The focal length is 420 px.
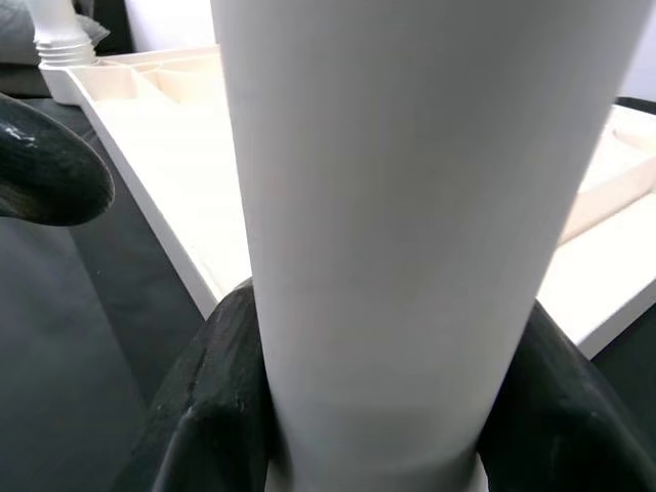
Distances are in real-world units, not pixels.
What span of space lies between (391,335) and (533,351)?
2.5 centimetres

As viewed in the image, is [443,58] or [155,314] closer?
[443,58]

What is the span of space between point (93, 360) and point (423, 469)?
0.485 ft

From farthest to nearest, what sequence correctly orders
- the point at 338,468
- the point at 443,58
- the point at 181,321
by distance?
the point at 181,321, the point at 338,468, the point at 443,58

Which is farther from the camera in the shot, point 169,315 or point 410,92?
point 169,315

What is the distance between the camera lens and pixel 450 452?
0.061 metres

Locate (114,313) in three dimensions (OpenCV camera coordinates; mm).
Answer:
(-96, 33, 186)

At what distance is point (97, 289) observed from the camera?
19.9 centimetres

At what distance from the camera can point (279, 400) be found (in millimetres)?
62

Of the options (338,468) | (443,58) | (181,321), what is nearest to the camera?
(443,58)

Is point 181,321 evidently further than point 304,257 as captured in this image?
Yes

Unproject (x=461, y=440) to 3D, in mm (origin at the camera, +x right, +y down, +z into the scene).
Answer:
(20, 29, 61)

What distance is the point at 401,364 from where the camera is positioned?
5.2cm

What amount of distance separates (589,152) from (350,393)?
0.138 feet

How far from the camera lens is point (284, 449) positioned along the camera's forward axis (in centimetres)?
6.6

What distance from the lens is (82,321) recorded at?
181mm

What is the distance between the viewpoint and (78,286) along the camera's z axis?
200 millimetres

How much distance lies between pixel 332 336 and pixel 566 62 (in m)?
0.039

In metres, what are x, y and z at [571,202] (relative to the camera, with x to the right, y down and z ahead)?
(0.031, -0.005, 0.053)

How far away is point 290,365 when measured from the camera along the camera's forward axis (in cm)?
5.7

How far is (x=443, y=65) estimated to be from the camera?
39 millimetres
